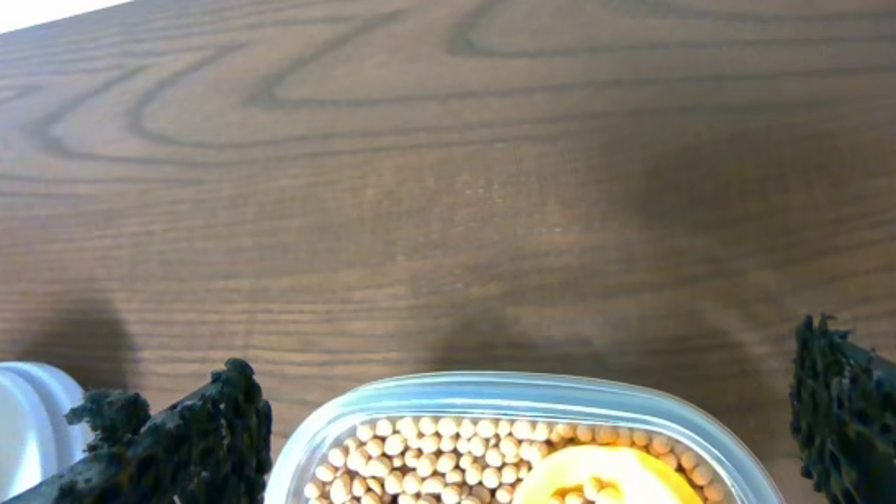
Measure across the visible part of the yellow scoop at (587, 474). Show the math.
True size ≈ 5.0 cm
Opposite edges: (528, 474), (680, 474)
Size in pixels = 680 - 528 = 152 px
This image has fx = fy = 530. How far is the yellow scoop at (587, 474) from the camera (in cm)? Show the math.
Depth = focal length * true size / size in pixels = 530 * 5.0 / 152 = 17.4 cm
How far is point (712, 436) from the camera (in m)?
0.148
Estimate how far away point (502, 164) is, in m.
0.270
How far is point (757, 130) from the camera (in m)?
0.239
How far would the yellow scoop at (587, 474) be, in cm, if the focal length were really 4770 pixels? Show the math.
Depth = focal length * true size / size in pixels = 4770 * 5.0 / 152 = 156.9 cm
